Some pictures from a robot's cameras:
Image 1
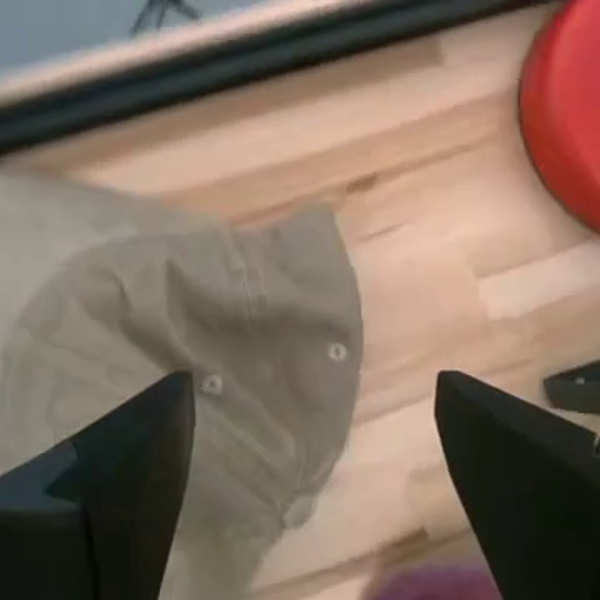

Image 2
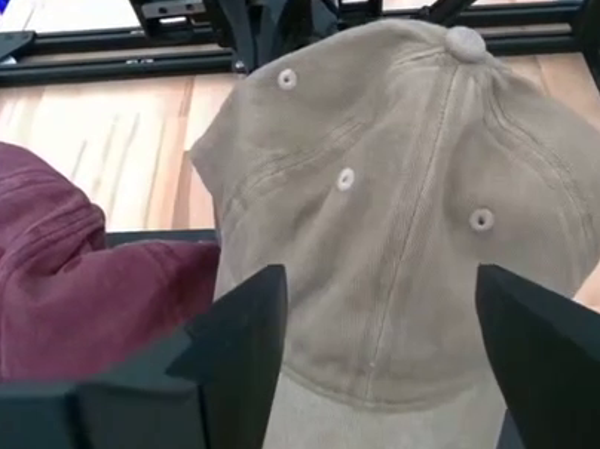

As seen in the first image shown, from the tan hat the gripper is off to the right.
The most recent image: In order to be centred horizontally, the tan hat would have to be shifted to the left.
